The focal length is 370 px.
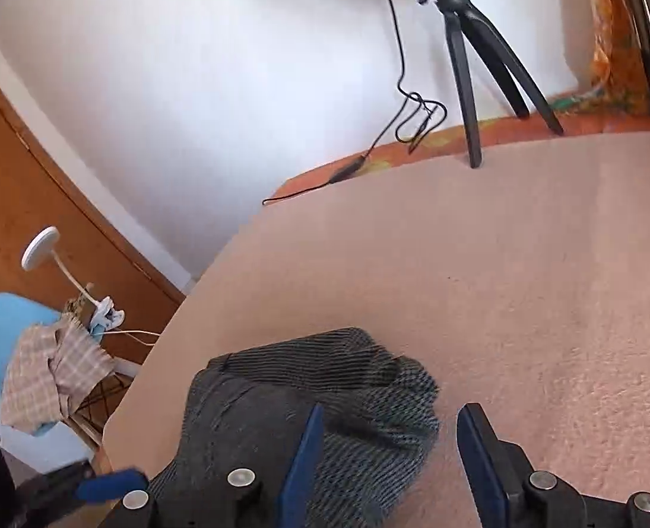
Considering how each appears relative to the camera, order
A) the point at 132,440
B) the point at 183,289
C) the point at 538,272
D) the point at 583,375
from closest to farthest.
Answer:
the point at 583,375
the point at 538,272
the point at 132,440
the point at 183,289

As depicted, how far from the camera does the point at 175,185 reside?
1.090 meters

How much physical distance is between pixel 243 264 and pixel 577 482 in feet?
1.542

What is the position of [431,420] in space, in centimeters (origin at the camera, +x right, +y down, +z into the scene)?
(4.8, 7.1, 15.2)

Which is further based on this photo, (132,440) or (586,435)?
(132,440)

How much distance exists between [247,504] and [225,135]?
795 millimetres

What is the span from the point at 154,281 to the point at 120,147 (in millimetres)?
741

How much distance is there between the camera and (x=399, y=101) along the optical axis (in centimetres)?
47.9

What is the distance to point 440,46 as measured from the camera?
381 mm

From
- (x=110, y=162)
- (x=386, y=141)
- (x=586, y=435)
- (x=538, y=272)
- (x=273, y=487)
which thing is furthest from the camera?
(x=110, y=162)

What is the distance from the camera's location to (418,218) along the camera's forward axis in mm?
332

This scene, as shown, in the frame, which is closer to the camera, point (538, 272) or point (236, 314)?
point (538, 272)

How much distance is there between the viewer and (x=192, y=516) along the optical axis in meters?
0.065

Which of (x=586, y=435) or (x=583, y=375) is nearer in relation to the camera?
(x=586, y=435)

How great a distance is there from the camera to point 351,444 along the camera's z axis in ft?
0.470

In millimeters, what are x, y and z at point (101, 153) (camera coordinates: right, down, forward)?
(-911, -467, 1232)

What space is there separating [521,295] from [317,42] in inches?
18.13

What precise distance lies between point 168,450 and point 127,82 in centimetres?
90.2

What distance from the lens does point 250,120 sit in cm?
67.5

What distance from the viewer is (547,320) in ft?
0.579

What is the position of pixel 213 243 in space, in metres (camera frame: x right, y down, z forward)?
(-0.398, -0.079, 1.272)

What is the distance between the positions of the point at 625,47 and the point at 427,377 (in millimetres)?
361

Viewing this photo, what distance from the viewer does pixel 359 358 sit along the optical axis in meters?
0.206
